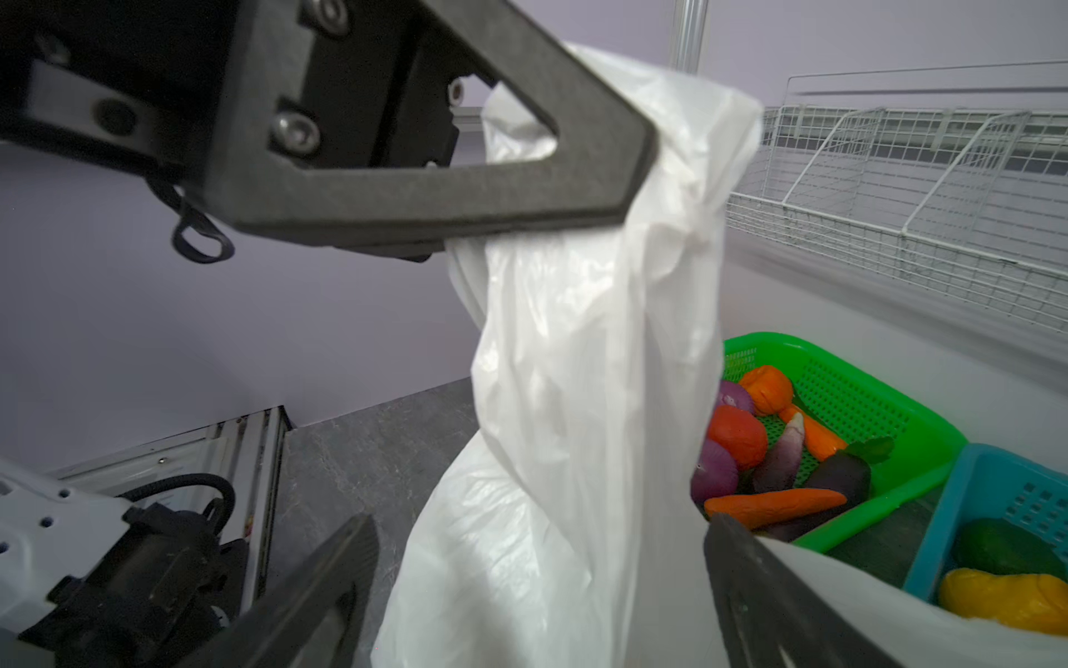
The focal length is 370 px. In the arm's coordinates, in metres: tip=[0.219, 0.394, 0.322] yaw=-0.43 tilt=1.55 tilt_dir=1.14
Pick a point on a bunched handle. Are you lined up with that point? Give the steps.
Bunched handle: at (693, 191)
Spot straight below the gripper: (535, 535)
Offset right in the picture ≈ 0.027 m
Offset up in the picture ≈ 0.004 m
Picture right, in the arm's axes = (cos(yaw), sin(yaw)) = (cos(-0.43), sin(-0.43)) = (0.909, -0.417)
Picture up, in the arm's axes = (-sin(yaw), cos(yaw)) = (0.417, 0.909)
Move = offset right × picture right + offset up × picture up = 0.027 × (0.909, -0.417) + 0.004 × (0.417, 0.909) = (0.026, -0.008) m
Goal = tip + move = (0.219, 0.394) + (0.026, -0.008) = (0.245, 0.386) m
Distance to move = √(0.026² + (-0.008)²) = 0.027 m
Lined up (within 0.02 m)? 0.027 ≥ 0.02, so no
